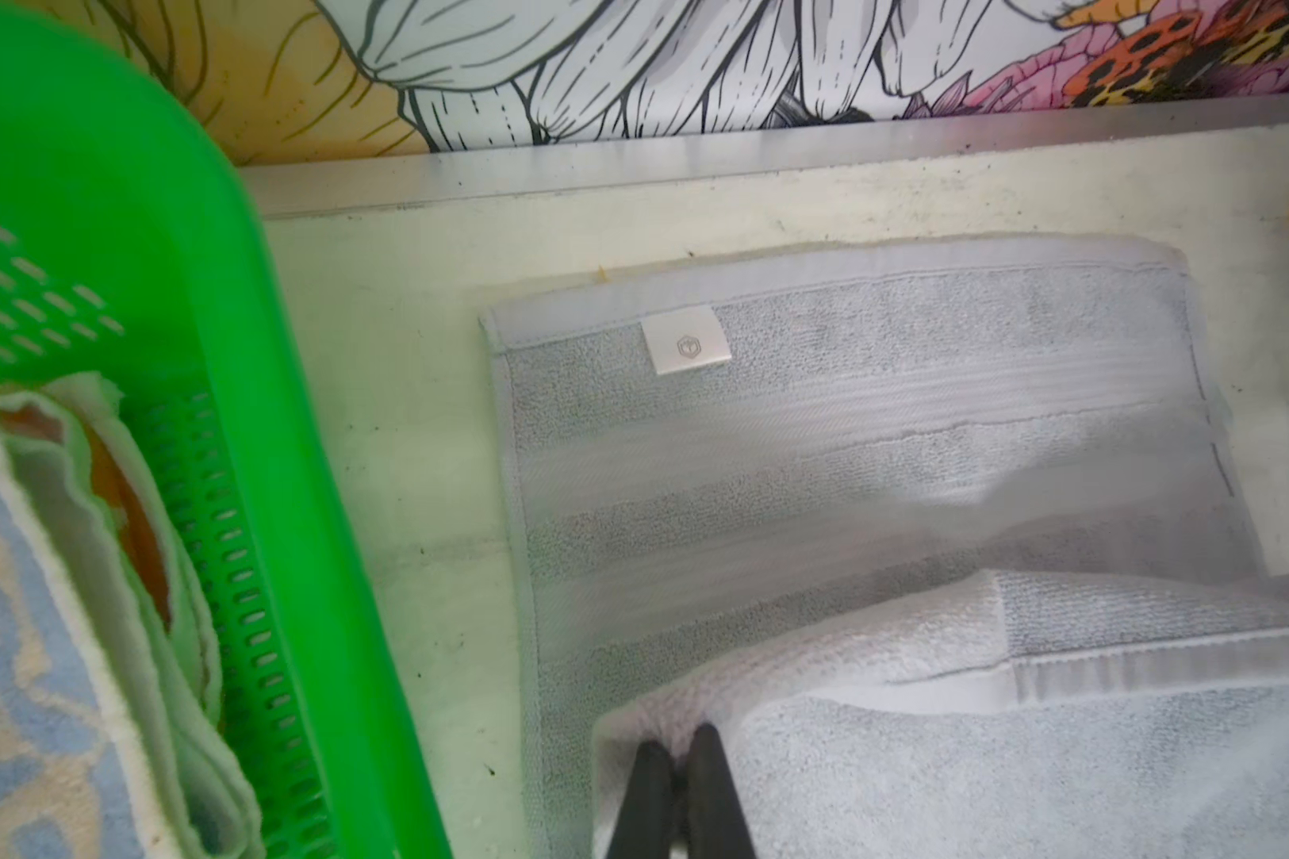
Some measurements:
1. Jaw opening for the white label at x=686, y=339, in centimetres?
3.2cm.
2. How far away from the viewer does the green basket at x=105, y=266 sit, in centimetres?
14.1cm.
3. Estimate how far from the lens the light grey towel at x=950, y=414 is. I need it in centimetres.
23.4cm.
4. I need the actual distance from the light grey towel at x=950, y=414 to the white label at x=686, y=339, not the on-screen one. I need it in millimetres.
120mm.
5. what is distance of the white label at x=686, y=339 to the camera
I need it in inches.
8.6in.
